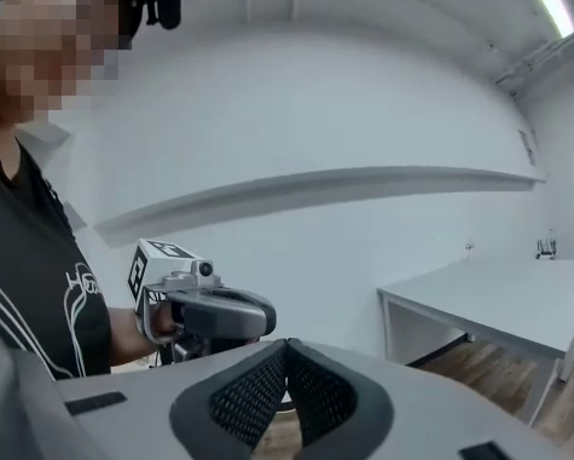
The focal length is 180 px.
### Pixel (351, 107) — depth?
About 104.8 cm.

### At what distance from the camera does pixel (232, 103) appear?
Around 99.1 cm.

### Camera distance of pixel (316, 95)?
Its depth is about 103.7 cm.

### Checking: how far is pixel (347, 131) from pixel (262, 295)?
It's about 111.2 cm.

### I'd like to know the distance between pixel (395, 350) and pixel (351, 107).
169.6 cm or so.

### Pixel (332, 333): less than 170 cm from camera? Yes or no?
Yes.

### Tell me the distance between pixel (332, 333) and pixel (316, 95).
Looks like 152.0 cm.

